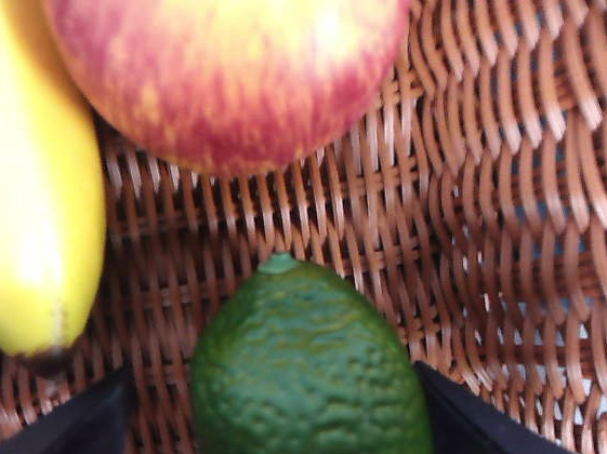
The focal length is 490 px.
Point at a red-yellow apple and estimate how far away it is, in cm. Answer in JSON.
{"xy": [234, 76], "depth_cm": 8.1}
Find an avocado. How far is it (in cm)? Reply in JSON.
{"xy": [308, 401], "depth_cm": 9.2}
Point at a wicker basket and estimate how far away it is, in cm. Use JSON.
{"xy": [525, 216], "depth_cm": 11.9}
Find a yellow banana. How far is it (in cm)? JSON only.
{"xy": [7, 195], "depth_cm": 9.9}
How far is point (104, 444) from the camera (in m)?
0.104
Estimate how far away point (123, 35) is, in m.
0.080
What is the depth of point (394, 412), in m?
0.094
